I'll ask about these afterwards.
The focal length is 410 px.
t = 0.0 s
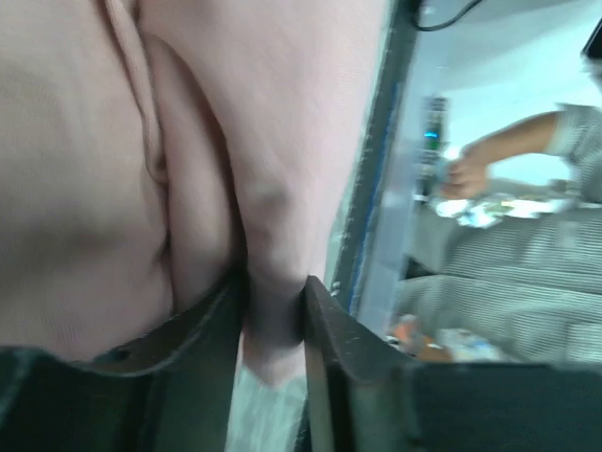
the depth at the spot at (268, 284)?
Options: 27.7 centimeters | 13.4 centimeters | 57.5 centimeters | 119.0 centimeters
13.4 centimeters
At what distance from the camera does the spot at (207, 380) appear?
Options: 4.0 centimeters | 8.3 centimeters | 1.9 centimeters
8.3 centimeters
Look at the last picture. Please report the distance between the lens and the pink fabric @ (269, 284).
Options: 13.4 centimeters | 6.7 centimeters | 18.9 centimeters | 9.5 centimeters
13.4 centimeters
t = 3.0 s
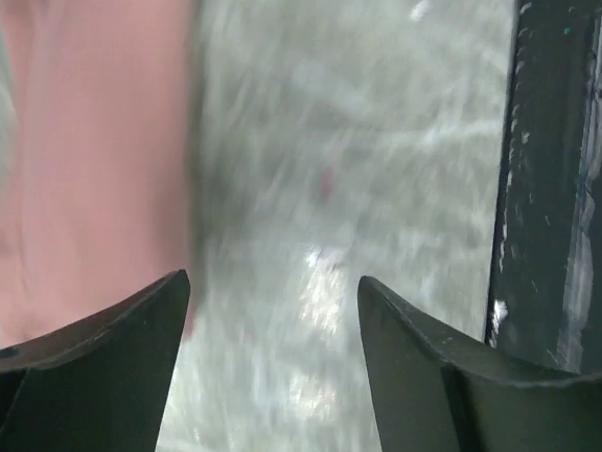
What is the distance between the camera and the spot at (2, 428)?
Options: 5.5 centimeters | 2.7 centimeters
5.5 centimeters
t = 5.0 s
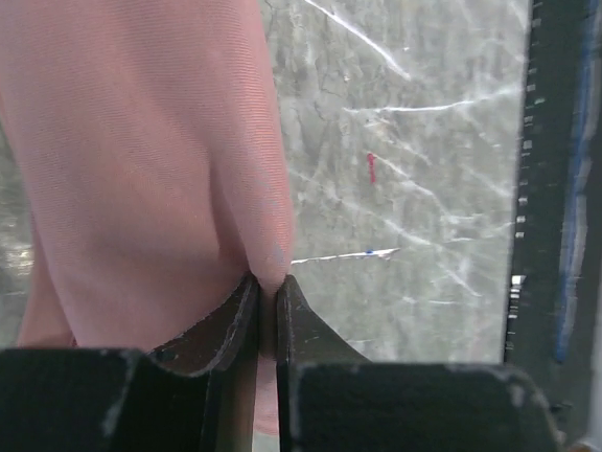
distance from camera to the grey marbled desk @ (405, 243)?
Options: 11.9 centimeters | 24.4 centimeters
24.4 centimeters
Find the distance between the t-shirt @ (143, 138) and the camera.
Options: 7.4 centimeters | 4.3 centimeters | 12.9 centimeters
12.9 centimeters
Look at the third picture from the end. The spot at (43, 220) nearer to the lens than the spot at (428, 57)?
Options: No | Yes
Yes
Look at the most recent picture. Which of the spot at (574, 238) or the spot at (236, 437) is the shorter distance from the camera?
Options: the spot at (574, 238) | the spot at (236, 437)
the spot at (236, 437)
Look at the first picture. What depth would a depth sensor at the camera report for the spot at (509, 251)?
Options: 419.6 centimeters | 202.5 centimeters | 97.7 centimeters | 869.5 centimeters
97.7 centimeters
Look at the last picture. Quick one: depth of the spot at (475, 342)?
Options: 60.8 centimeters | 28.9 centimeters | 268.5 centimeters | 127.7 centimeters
28.9 centimeters
